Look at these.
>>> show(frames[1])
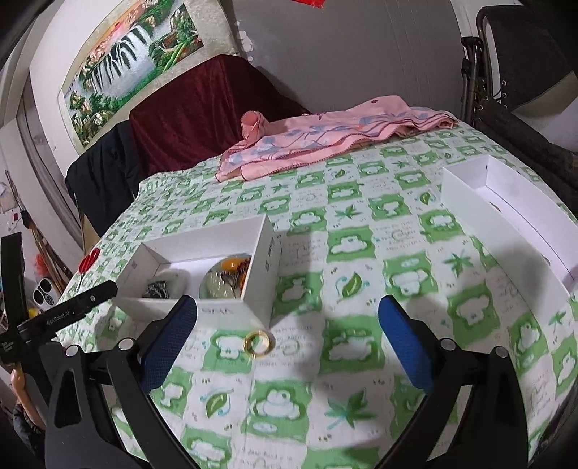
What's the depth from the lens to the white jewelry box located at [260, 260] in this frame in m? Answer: 0.172
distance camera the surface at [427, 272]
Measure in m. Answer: 0.151
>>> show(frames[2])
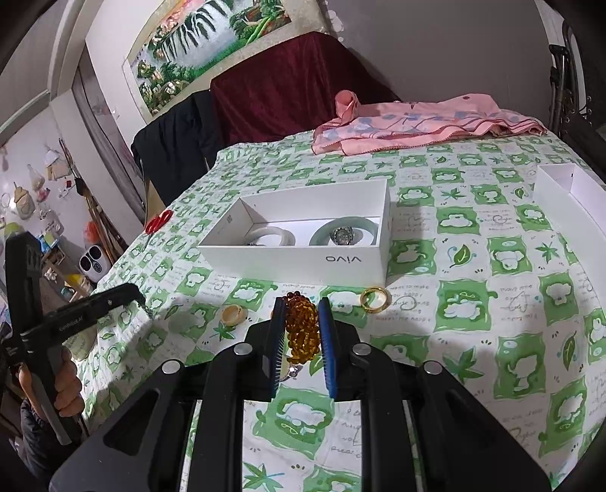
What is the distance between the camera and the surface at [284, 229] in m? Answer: 0.281
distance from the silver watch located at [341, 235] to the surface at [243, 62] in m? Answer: 0.642
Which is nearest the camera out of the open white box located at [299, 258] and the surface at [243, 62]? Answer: open white box located at [299, 258]
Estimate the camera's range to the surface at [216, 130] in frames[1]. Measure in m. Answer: 0.538
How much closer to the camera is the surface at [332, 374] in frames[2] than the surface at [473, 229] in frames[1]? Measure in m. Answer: 0.089
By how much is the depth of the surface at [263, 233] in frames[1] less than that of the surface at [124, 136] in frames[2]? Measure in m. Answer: 1.044
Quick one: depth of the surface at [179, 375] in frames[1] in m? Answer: 0.144
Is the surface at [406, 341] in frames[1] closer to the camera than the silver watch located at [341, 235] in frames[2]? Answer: Yes
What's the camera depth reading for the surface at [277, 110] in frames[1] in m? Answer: 0.635
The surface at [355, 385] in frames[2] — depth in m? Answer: 0.064
